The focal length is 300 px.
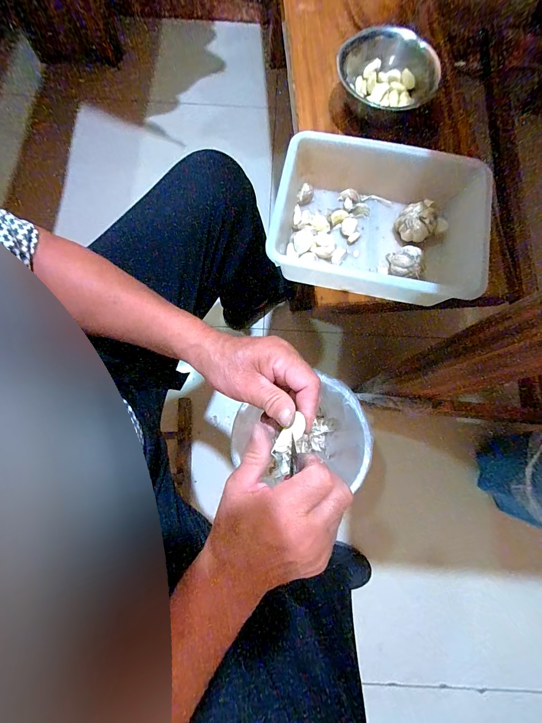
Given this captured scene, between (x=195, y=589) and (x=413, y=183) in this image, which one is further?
(x=413, y=183)

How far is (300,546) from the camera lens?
20.9 cm

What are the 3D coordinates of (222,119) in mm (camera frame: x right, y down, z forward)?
(-174, -864, 1081)

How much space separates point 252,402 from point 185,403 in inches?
22.80

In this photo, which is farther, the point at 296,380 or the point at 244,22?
the point at 244,22

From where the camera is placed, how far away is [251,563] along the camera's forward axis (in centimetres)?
21.8

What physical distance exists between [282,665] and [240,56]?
168.4 cm

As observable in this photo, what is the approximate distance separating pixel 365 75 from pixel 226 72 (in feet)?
2.827

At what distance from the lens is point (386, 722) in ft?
2.146

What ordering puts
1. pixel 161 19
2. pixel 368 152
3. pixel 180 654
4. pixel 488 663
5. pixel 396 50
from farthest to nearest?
pixel 161 19 → pixel 488 663 → pixel 396 50 → pixel 368 152 → pixel 180 654

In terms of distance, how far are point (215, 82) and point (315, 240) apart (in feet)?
3.437

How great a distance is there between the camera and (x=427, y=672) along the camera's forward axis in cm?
67.9

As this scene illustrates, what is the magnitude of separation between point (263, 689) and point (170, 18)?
183.3 cm

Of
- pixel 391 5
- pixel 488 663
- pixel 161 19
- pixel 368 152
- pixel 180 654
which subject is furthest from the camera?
pixel 161 19

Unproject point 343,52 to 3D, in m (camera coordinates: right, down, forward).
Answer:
(0.119, -0.502, 0.492)

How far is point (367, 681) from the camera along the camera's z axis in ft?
2.206

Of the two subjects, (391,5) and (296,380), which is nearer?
(296,380)

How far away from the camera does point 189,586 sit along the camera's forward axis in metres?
0.234

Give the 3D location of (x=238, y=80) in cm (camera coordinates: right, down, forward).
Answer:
(-11.9, -101.5, 109.3)

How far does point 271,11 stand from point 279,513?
1.629m

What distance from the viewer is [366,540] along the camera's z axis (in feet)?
2.449

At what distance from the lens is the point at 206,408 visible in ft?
2.588

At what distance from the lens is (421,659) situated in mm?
701
